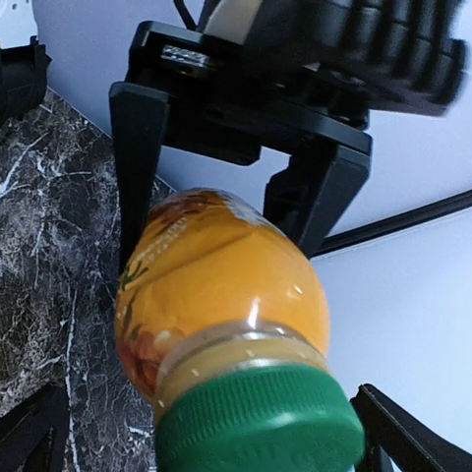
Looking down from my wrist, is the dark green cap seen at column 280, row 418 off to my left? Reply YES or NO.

NO.

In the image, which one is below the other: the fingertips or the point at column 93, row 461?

The point at column 93, row 461.

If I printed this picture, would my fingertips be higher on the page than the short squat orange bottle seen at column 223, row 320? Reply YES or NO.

NO.

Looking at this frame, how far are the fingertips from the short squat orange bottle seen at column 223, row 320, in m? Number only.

0.041

